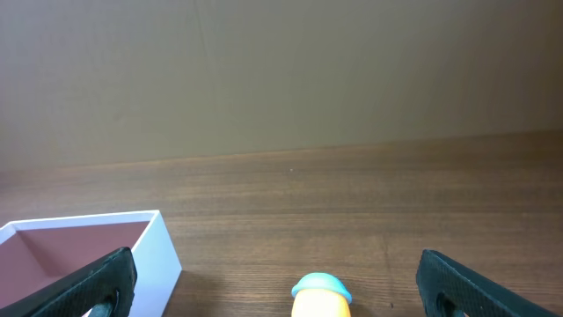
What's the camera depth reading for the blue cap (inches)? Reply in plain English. That's 10.2 inches.
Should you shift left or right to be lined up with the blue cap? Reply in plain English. It's right for the blue cap.
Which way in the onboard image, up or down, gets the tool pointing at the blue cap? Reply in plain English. Nudge it down.
